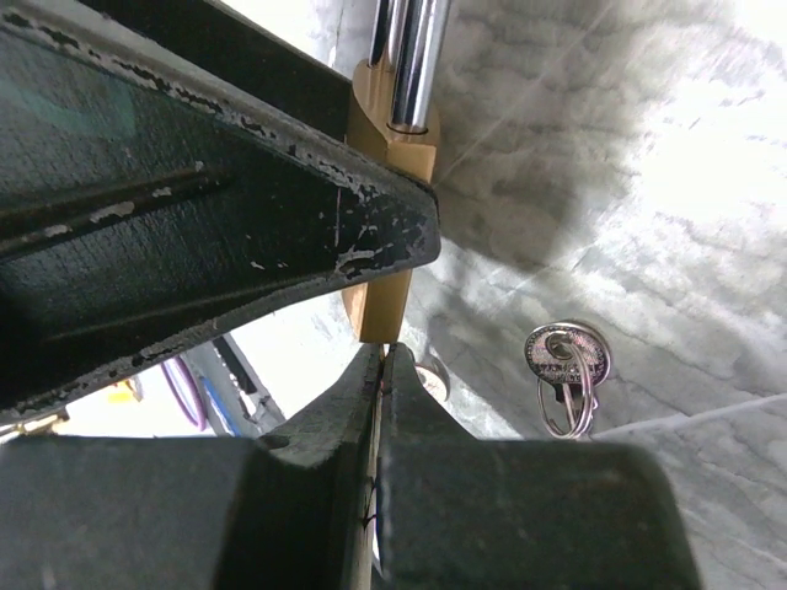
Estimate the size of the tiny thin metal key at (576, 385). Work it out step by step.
Real span ~ 2.8 cm
Edges: (559, 322), (589, 429)
Span in the image = sqrt((589 - 559)**2 + (429 - 322)**2) = 111 px
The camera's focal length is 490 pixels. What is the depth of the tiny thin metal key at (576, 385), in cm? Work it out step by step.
Depth = focal length * real span / span in the image = 490 * 2.8 / 111 = 12.4 cm
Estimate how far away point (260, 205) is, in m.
0.076
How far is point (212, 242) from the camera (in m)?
0.077
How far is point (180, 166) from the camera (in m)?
0.070
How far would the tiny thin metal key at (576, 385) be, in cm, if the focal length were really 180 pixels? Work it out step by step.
Depth = focal length * real span / span in the image = 180 * 2.8 / 111 = 4.5 cm
